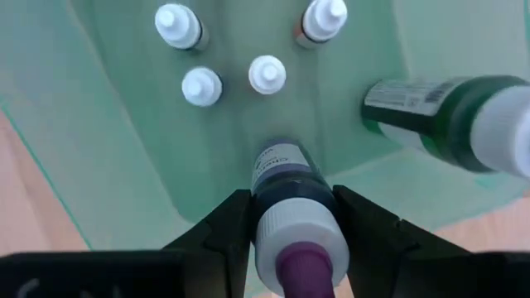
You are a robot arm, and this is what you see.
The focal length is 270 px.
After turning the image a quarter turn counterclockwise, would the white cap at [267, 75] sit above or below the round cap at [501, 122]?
below

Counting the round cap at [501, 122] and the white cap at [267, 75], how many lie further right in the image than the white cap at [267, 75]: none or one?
one

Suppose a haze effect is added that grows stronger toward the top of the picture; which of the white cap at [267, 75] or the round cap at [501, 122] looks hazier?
the white cap

